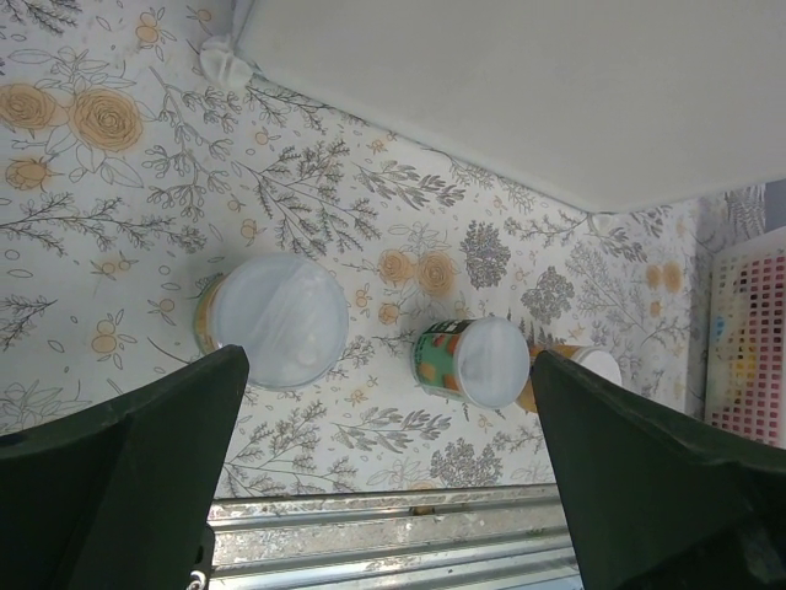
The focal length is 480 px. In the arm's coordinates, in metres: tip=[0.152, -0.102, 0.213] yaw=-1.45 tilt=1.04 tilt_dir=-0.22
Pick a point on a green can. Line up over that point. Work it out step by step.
Green can: at (473, 361)
Where the gripper would land: (274, 350)
Offset right in the image: about 0.149 m
Offset up in the image: about -0.011 m
Image right, in the arm's axes = (cos(yaw), sin(yaw)) = (cos(-1.45), sin(-1.45)) = (0.121, -0.993)
Image up, in the arm's axes = (-sin(yaw), cos(yaw)) = (0.993, 0.121)
Move = offset right * image right + offset up * image up = 0.149 * (0.121, -0.993) + (-0.011) * (0.993, 0.121) = (0.007, -0.149) m
Goal = tip + move = (0.152, -0.102) + (0.007, -0.149) = (0.159, -0.251) m
Length of the move = sqrt(0.007^2 + (-0.149)^2) = 0.149 m
Lined up before the move (within 0.02 m)? 0.149 >= 0.02, so no
